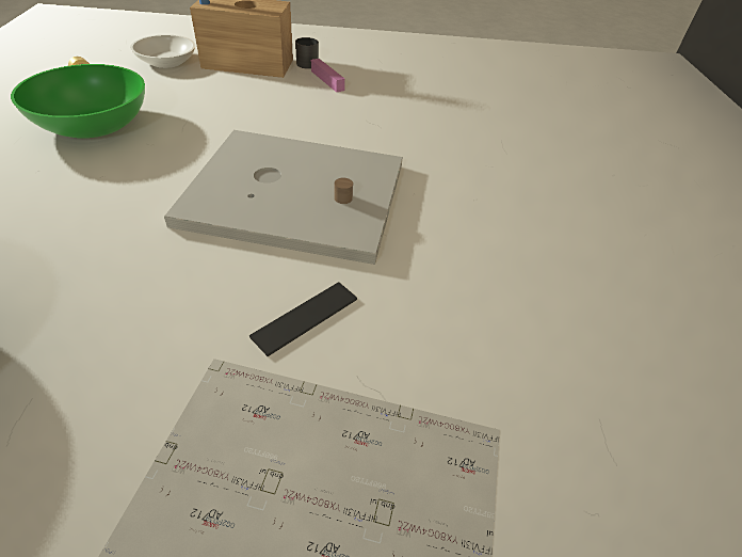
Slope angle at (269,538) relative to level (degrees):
0
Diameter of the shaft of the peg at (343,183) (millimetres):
18
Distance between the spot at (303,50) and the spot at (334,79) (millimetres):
83
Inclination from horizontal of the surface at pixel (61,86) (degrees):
60
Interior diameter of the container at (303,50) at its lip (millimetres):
31
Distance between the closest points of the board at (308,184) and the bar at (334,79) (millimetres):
161
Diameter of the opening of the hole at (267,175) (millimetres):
28
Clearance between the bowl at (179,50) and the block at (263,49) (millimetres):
10
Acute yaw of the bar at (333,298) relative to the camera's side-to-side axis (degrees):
43
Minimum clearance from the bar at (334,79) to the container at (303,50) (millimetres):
8
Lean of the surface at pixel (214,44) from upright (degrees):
0
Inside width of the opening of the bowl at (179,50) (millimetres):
80
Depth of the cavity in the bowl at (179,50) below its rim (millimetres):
18
